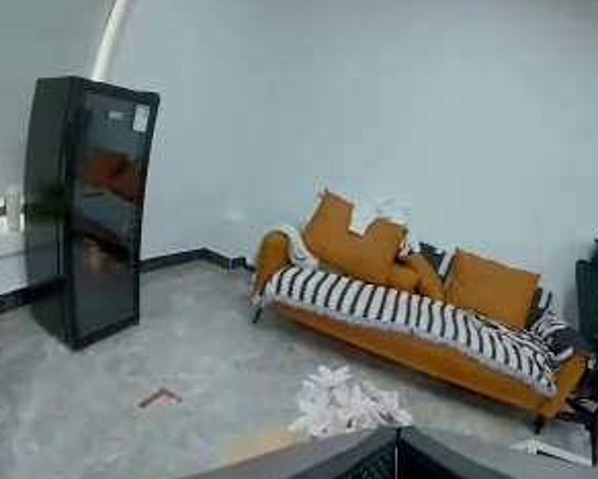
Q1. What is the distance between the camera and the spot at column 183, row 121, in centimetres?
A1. 200.7

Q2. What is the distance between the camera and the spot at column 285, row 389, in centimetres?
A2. 129.5

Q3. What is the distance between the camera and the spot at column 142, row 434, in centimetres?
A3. 94.0

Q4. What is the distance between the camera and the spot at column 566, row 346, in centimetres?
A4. 101.1

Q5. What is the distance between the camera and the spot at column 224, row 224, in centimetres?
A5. 256.5

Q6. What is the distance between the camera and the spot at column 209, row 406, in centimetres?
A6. 113.5

